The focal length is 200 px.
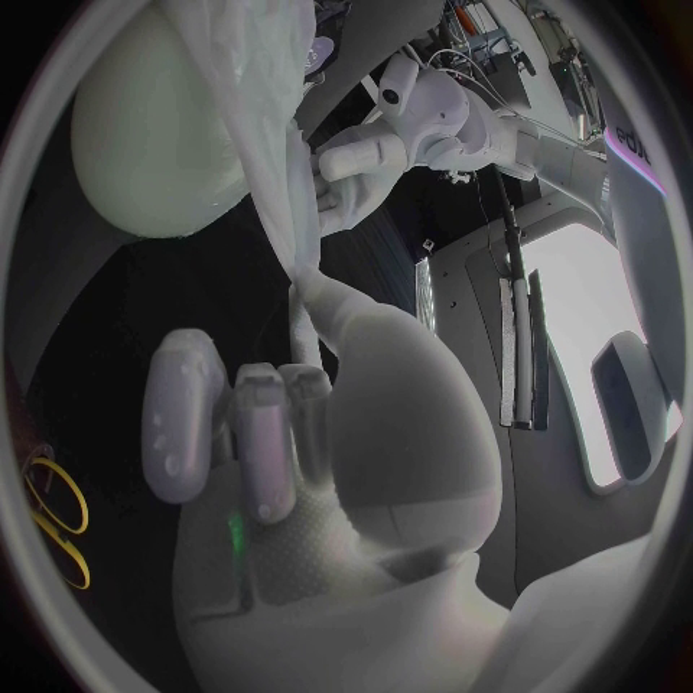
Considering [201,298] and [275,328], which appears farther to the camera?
[275,328]

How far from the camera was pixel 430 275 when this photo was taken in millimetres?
2404

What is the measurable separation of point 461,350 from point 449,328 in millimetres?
279

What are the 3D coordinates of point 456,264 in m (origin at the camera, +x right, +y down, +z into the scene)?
(1.451, -0.818, 2.107)

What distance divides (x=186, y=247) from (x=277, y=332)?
40.7 centimetres

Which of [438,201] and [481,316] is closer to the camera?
[481,316]

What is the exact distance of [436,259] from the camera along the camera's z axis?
97.42 inches

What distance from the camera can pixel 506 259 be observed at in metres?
1.503

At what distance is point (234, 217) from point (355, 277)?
78.7 cm

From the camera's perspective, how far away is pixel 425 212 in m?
2.260

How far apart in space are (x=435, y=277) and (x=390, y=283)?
3.317ft

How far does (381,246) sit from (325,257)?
93.7cm

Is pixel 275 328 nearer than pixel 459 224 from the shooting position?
Yes

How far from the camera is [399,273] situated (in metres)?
1.958

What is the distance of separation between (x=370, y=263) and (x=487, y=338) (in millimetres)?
1120

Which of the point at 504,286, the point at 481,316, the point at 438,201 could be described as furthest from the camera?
the point at 438,201

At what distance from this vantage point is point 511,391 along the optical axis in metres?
0.391

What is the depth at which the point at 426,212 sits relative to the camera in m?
2.257

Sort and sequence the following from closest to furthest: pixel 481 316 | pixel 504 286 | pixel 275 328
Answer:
pixel 504 286 → pixel 275 328 → pixel 481 316

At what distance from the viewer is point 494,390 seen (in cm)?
115.1

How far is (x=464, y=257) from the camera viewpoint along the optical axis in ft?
6.745

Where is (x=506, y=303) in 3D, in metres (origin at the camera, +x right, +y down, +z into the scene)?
(0.486, -0.100, 0.447)

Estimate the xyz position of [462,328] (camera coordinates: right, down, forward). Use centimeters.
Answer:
(115.9, -13.6, 164.2)
